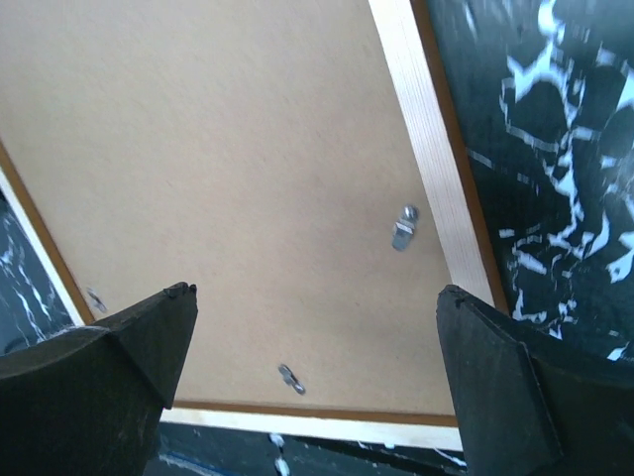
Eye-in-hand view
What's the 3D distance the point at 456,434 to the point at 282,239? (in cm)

It's about 13.5 centimetres.

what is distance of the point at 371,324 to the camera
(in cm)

Estimated at 22.4 centimetres.

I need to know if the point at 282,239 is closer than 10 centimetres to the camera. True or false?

False

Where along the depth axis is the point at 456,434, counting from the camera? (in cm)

21.5 centimetres, roughly.

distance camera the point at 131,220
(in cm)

It's about 28.9 centimetres away.

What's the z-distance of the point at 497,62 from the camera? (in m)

The point at 497,62 sits about 0.160 metres away.

